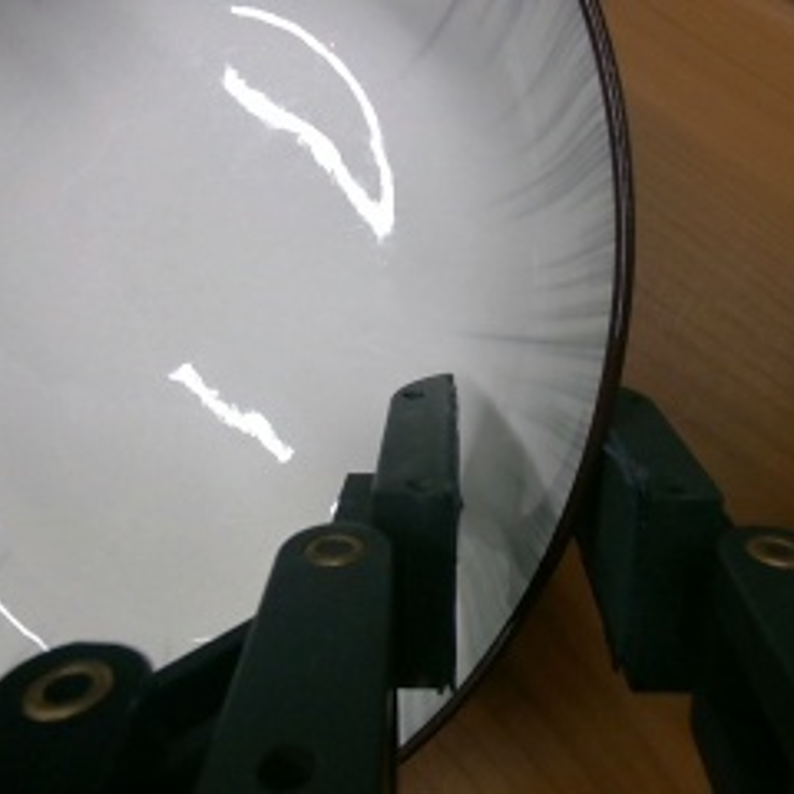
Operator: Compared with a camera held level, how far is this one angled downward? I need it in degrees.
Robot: 65
